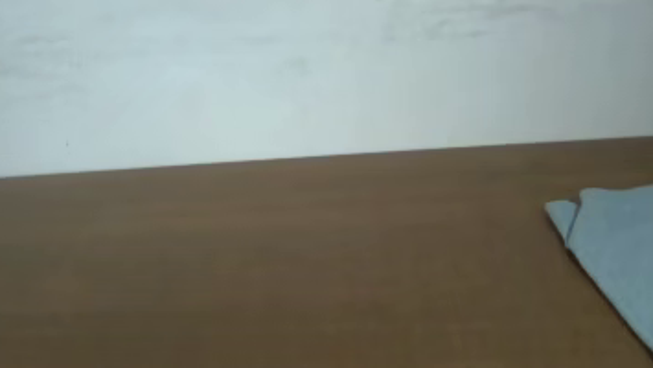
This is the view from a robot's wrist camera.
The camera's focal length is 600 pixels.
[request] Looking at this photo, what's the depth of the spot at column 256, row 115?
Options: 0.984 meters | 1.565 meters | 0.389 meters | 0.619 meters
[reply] 0.619 meters
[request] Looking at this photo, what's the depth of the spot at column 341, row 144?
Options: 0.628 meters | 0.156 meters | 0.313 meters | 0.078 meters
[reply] 0.628 meters
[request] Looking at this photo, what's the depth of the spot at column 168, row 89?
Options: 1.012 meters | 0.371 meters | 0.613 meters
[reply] 0.613 meters
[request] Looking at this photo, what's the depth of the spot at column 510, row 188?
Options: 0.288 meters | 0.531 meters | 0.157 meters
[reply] 0.531 meters
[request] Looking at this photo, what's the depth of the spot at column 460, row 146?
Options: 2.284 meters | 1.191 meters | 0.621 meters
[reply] 0.621 meters
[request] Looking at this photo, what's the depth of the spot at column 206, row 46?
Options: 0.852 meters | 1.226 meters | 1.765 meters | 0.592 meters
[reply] 0.592 meters
